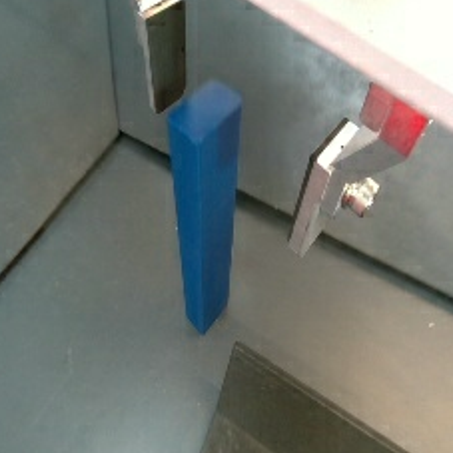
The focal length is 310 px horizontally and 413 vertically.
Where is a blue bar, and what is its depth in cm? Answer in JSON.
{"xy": [206, 128], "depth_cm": 13.9}
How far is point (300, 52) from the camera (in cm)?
29.2
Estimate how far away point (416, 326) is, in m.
0.25
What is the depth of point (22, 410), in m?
0.23
